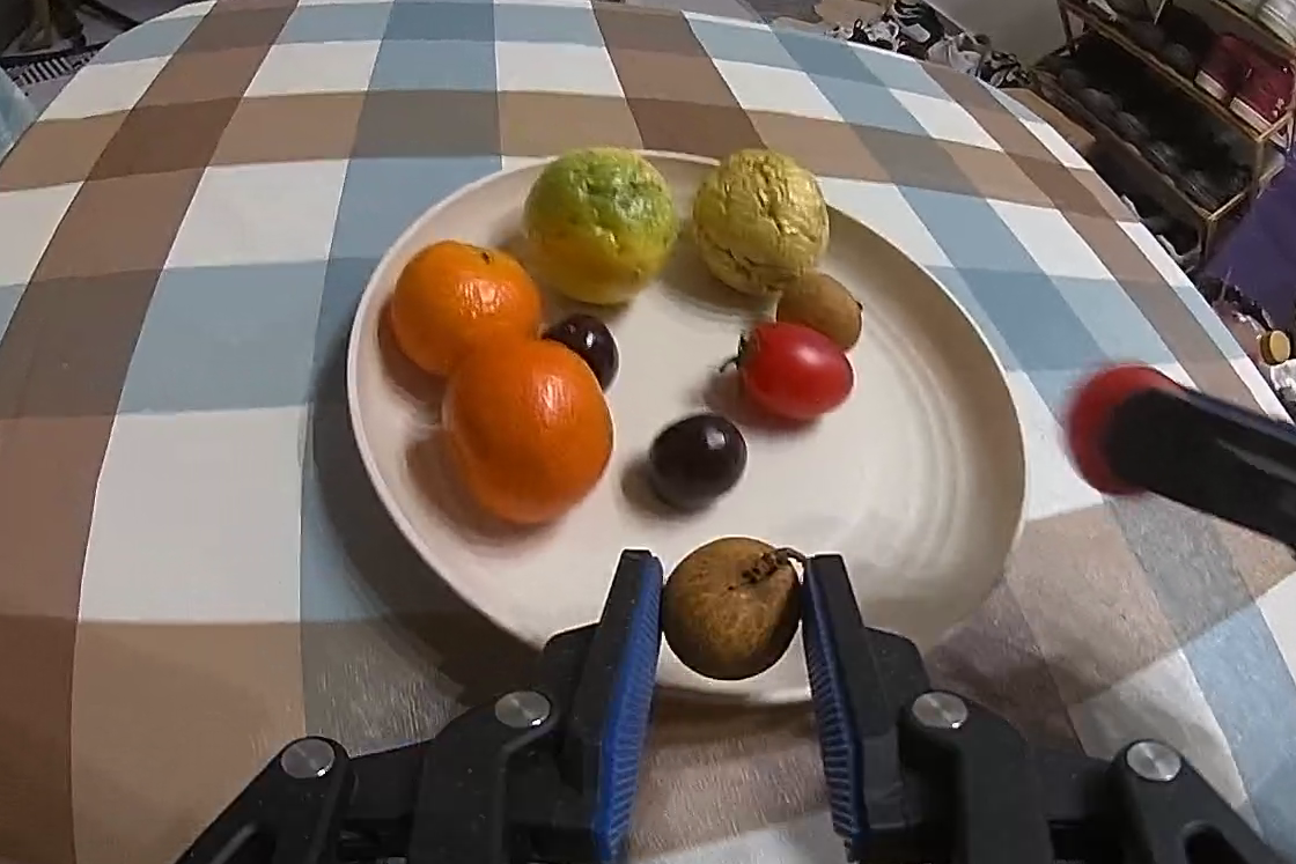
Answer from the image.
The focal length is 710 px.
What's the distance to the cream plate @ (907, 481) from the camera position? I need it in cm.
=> 24.5 centimetres, roughly.
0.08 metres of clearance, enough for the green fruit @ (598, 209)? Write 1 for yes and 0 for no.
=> 1
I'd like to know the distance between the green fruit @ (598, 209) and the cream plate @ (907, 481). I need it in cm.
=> Estimated: 14.0 centimetres.
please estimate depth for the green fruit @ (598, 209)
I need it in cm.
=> Around 22.2 centimetres.
